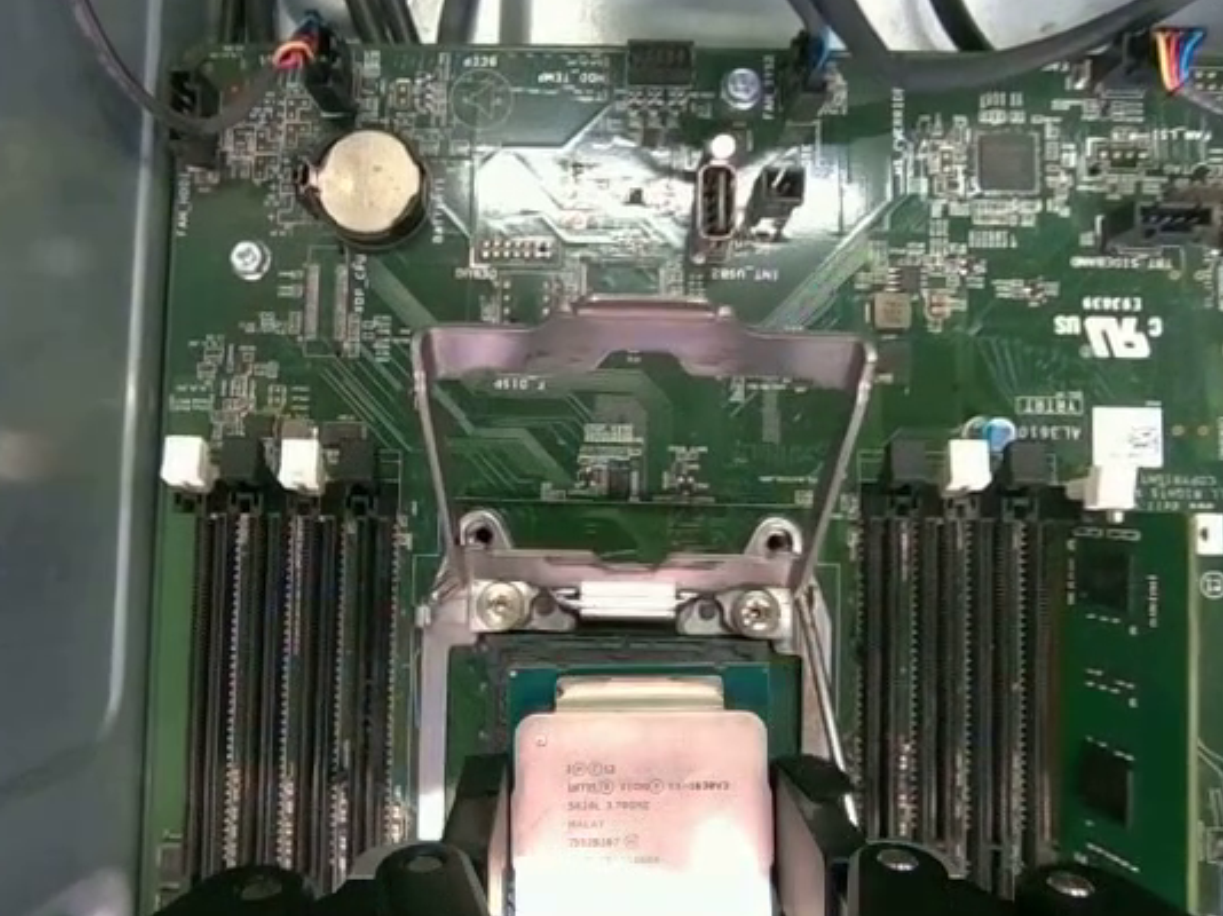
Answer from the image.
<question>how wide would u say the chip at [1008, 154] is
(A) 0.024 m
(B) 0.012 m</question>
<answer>B</answer>
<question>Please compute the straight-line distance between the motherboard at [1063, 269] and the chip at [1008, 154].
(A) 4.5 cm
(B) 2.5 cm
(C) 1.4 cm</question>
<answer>B</answer>
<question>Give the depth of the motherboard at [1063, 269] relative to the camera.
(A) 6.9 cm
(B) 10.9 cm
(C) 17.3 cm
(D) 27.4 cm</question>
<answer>C</answer>
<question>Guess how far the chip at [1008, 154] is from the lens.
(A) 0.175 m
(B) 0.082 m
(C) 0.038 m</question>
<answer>A</answer>
